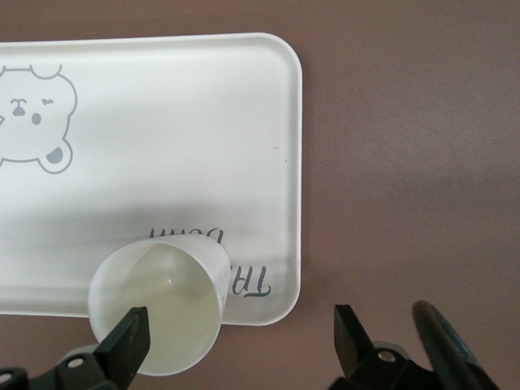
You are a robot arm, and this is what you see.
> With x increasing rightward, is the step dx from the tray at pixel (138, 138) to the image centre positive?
yes
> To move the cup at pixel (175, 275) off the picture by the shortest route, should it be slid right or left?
left
